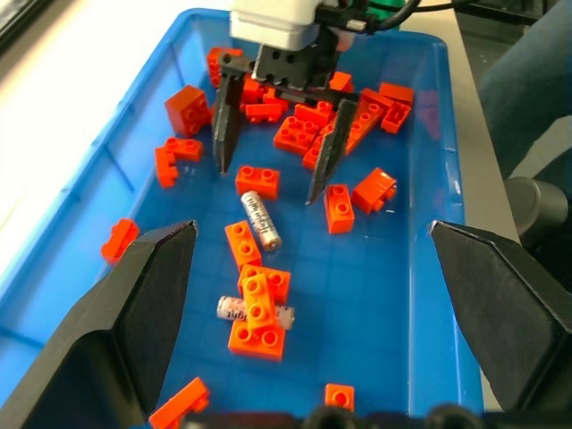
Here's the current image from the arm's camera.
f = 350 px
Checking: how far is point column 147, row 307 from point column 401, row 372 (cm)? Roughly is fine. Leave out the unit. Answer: 18
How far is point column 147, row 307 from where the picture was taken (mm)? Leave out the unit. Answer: 67
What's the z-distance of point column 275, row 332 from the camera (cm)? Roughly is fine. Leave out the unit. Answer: 19
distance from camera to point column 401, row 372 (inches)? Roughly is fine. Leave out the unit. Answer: 8
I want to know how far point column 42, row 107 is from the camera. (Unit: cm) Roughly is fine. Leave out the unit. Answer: 31
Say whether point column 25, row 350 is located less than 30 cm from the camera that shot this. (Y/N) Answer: Y.
